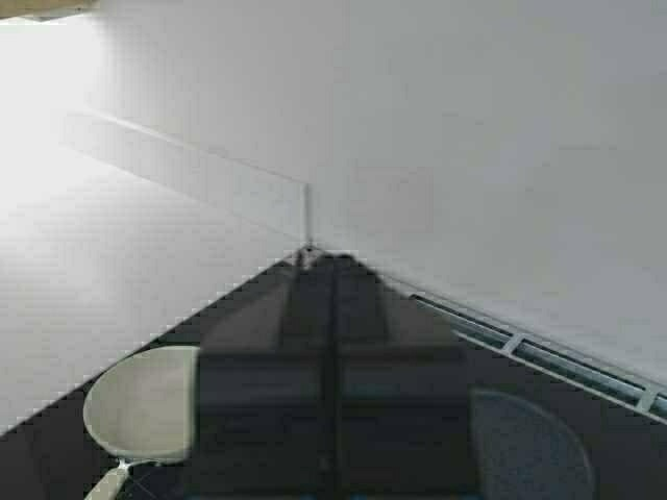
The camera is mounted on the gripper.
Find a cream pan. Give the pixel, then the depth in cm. (141, 406), 72.2 centimeters
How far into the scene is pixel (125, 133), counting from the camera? 118.5 centimeters
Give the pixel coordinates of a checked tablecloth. not in frame
